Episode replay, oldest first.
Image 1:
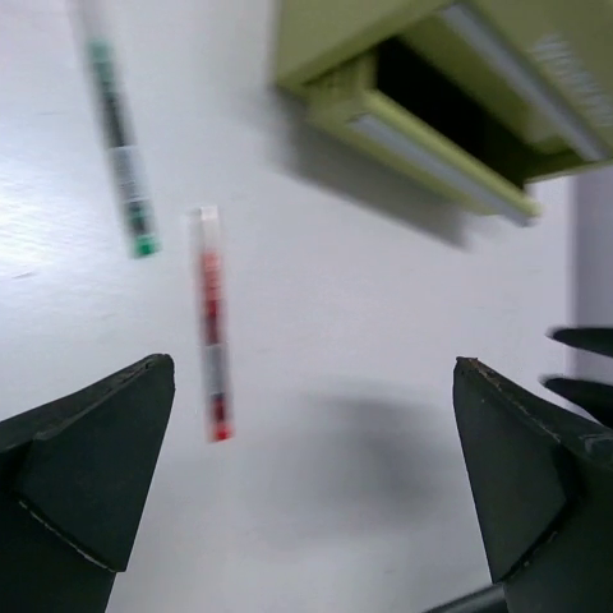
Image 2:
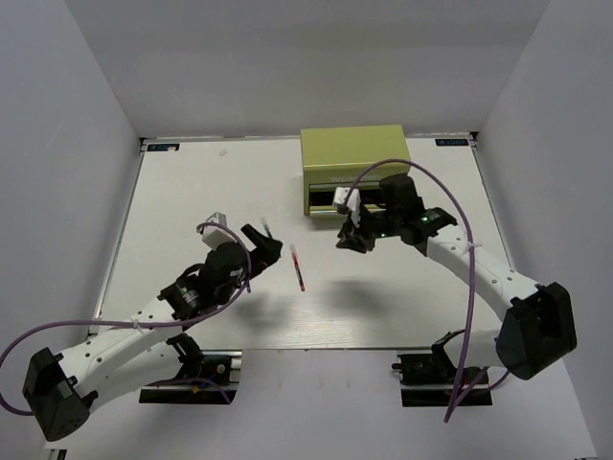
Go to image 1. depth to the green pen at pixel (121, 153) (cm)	27.4
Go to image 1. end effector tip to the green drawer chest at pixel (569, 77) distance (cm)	28.7
